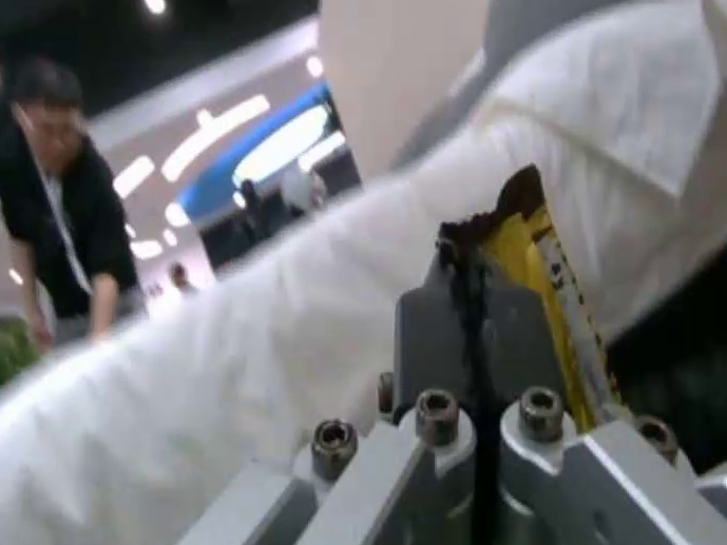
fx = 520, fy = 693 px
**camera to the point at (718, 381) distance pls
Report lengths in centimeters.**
Approx. 69.4 cm

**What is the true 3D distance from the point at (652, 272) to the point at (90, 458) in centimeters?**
Approx. 62.4 cm

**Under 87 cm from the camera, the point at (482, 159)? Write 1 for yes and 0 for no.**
1

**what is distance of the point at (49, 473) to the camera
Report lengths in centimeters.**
Approx. 48.1 cm

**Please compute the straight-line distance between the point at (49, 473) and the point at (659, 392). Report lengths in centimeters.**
Approx. 71.0 cm

